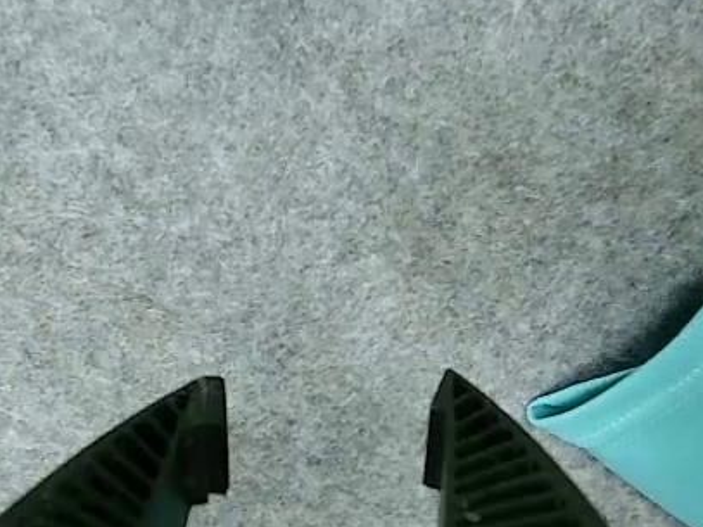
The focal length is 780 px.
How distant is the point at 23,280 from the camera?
0.678 feet

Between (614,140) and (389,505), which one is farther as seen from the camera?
(389,505)

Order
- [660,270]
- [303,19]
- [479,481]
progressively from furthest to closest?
[660,270], [303,19], [479,481]

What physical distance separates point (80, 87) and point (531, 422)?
157 millimetres

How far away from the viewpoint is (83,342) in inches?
8.46

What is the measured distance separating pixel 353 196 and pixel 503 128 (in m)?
0.041

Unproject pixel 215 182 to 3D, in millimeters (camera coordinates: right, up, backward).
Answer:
(-36, 21, -203)

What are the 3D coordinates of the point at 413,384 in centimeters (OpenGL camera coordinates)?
(1.8, -3.5, -23.0)

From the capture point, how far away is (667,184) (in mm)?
215

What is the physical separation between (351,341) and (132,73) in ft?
0.308

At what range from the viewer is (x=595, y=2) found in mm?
197

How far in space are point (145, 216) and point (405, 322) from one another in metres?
0.077

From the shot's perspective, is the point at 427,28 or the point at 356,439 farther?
the point at 356,439

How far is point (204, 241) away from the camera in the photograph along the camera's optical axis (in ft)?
0.685

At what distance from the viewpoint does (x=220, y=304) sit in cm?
21.6

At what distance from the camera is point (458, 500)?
0.328ft

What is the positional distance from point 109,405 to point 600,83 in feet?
0.516

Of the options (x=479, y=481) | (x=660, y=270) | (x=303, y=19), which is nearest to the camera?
(x=479, y=481)

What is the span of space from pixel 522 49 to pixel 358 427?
0.371ft

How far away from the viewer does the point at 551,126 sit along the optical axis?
207 millimetres

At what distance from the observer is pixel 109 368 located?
21.9 centimetres

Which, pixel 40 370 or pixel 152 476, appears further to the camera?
pixel 40 370

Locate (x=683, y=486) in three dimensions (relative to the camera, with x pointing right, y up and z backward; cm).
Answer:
(9.6, -6.5, -24.3)
